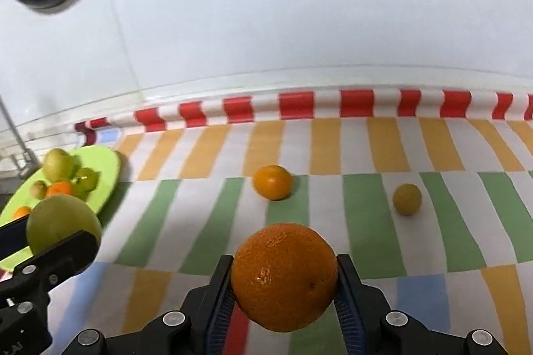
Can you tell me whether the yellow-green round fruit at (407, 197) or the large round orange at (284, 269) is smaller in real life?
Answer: yellow-green round fruit
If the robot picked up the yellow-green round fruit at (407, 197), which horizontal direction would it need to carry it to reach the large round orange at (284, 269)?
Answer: left
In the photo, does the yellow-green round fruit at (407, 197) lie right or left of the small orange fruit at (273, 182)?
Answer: right
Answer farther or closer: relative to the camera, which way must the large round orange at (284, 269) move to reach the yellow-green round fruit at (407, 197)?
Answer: farther
